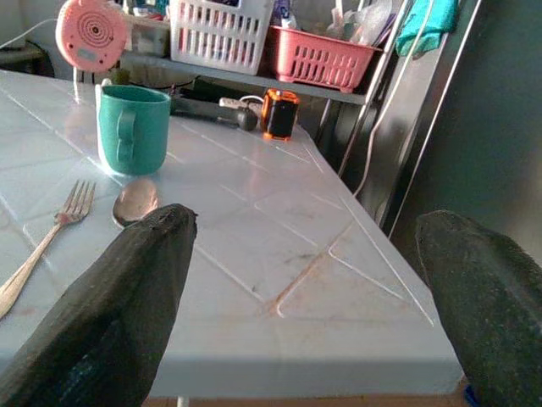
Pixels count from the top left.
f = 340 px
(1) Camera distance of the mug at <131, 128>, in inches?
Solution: 13.8 in.
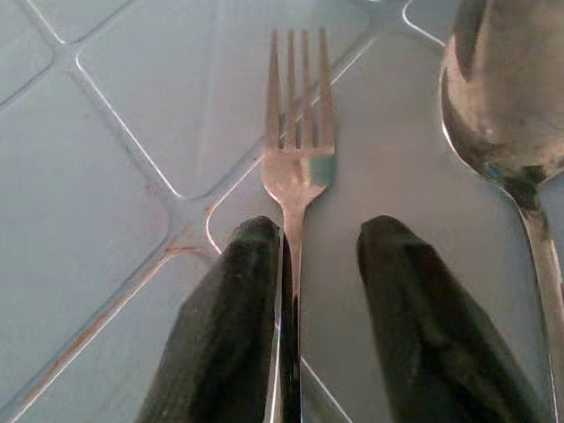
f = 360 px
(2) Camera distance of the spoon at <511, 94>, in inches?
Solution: 3.6 in.
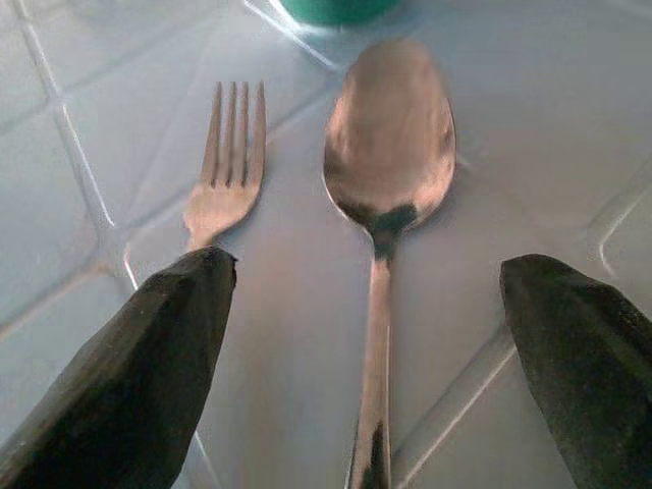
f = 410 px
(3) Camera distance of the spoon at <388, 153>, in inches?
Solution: 4.5 in.
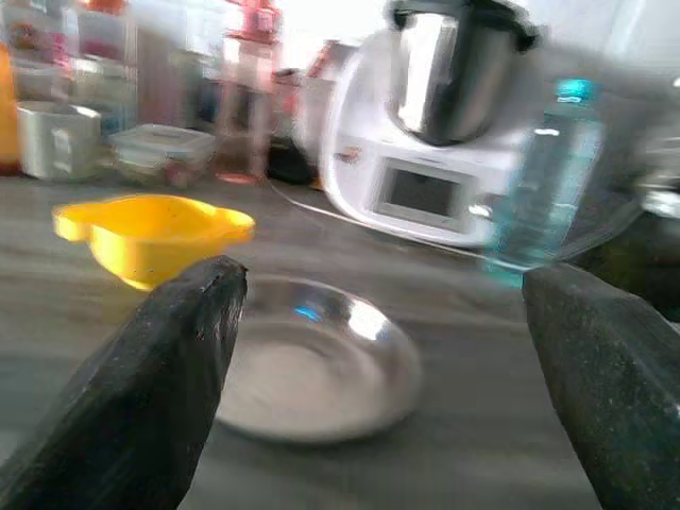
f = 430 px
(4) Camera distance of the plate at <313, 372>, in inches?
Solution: 10.6 in.
